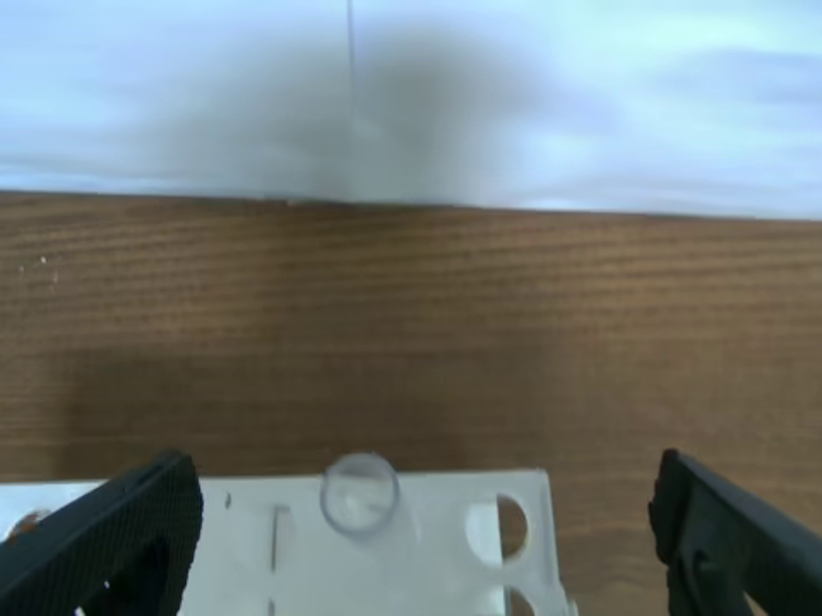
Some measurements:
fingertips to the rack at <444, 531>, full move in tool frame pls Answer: Your fingertips get to the rack at <444, 531> if you move the hand 0.5 cm to the right, 5.0 cm down and 3.3 cm forward.
